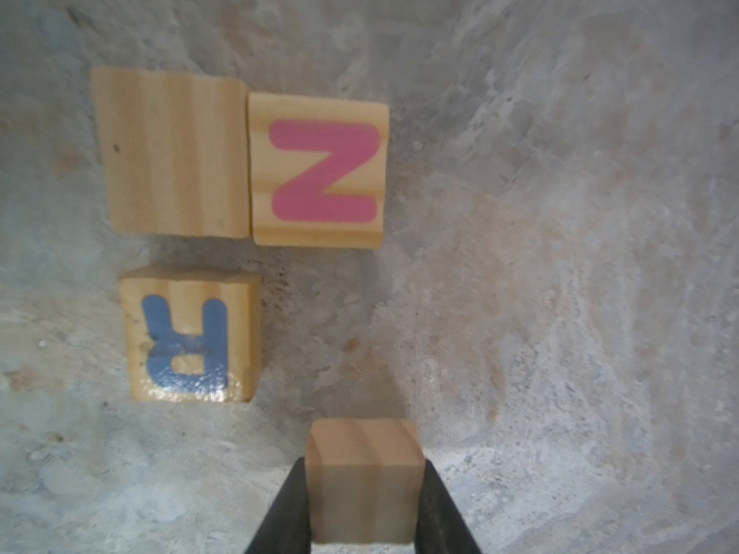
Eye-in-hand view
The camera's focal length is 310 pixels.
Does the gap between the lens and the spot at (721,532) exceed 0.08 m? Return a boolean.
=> True
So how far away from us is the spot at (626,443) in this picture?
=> 0.119 m.
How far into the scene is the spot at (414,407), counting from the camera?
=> 0.102 m.
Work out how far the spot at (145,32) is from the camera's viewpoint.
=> 0.073 m.
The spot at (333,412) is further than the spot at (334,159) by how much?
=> 0.028 m.
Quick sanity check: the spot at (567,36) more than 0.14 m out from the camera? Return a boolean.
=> False
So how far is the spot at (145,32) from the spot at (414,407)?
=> 0.119 m.
